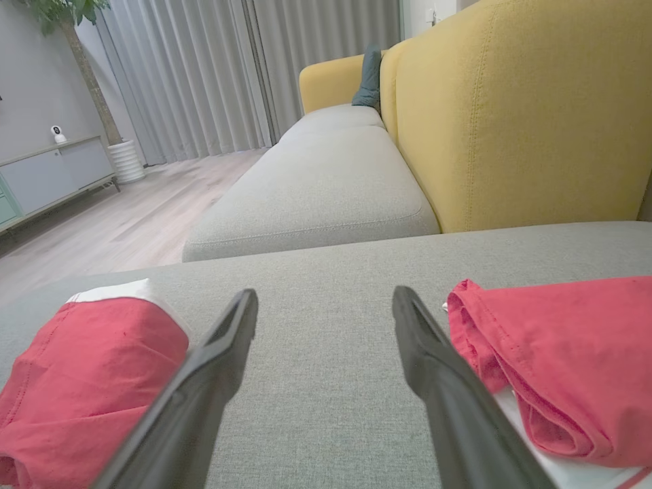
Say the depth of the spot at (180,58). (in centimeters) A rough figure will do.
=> I'd estimate 357 centimeters.
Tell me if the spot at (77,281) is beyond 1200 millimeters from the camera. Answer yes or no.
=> no
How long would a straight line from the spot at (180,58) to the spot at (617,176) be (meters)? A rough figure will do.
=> About 4.06 meters, straight-line.
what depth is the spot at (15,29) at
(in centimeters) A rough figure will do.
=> The depth is 254 centimeters.
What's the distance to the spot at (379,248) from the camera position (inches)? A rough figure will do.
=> Somewhere near 18 inches.
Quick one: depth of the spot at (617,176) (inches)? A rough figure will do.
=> I'd say 21 inches.
